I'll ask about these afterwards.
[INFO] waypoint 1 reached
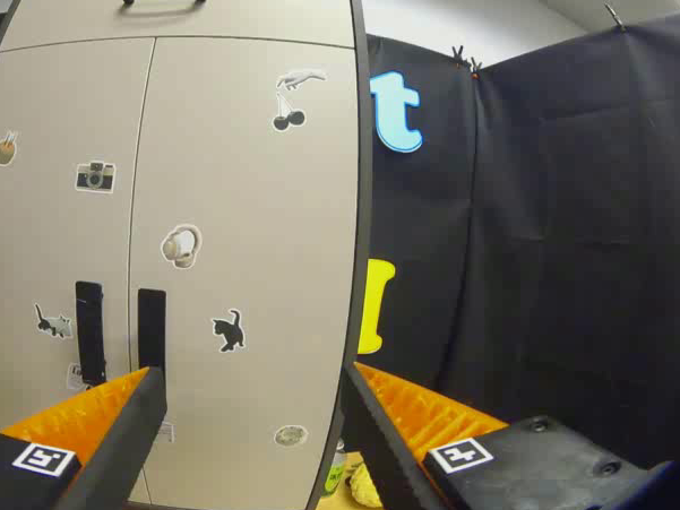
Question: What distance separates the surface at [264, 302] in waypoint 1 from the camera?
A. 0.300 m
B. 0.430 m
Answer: B.

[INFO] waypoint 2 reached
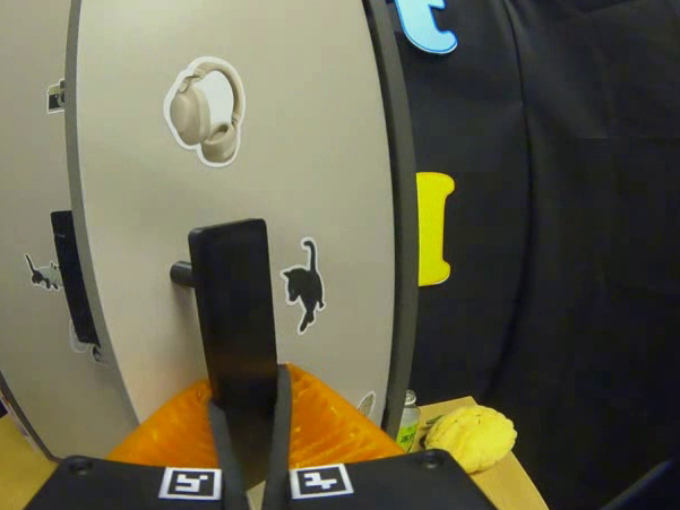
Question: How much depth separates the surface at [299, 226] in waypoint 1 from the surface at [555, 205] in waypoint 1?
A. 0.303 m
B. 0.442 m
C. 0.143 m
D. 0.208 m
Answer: B.

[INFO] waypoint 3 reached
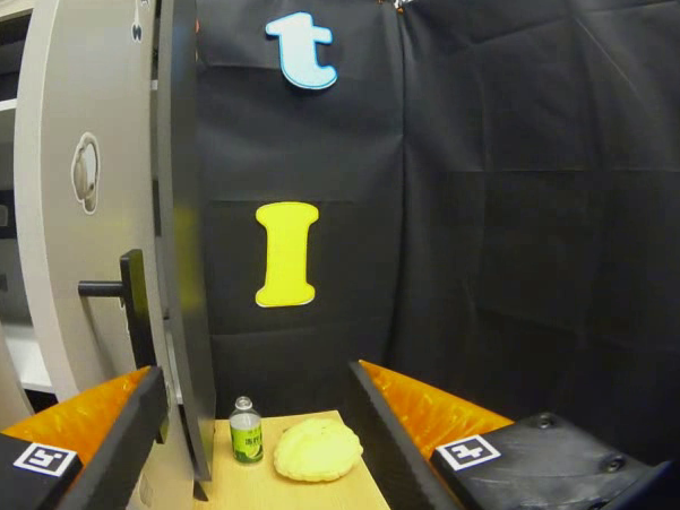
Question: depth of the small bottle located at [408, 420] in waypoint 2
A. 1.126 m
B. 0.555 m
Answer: B.

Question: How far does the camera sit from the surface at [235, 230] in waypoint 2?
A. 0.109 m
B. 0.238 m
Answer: A.

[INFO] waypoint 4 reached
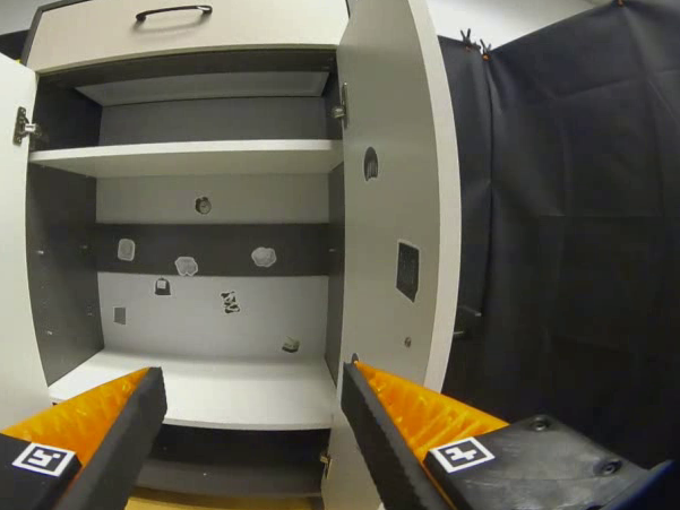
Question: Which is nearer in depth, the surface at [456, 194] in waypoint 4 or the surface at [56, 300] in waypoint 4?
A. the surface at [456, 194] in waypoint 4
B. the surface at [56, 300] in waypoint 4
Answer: A.

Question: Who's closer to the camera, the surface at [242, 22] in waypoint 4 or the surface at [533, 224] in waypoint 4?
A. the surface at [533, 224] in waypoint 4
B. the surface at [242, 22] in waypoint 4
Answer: B.

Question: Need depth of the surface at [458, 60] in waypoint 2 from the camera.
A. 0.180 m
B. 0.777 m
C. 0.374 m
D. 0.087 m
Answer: B.

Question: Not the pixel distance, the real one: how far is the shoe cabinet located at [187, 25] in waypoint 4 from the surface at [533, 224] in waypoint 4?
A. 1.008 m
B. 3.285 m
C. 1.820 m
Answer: A.

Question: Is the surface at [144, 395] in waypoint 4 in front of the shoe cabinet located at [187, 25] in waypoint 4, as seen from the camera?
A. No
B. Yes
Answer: B.

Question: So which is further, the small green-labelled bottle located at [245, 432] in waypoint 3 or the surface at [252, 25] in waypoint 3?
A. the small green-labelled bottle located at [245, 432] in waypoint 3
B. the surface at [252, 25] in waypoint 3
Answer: B.

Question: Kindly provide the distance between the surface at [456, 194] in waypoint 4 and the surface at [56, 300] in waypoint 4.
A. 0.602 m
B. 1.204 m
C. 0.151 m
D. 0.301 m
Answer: A.

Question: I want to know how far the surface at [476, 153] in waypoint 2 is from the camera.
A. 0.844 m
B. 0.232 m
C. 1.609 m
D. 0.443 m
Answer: A.

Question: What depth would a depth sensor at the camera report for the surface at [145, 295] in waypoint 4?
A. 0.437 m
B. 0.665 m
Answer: B.

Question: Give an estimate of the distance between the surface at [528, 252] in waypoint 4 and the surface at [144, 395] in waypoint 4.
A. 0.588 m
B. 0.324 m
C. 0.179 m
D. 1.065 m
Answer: D.

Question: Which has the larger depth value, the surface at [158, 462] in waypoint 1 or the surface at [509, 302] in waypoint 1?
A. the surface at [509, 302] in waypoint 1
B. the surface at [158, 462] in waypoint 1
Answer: A.

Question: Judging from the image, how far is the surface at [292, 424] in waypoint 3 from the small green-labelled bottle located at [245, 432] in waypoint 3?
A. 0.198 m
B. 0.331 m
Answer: A.

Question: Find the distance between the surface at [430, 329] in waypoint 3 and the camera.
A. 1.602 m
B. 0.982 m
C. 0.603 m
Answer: B.

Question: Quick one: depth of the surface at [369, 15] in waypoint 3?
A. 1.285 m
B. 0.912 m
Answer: B.

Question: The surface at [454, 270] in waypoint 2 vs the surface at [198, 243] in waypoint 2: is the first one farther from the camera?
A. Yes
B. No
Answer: A.

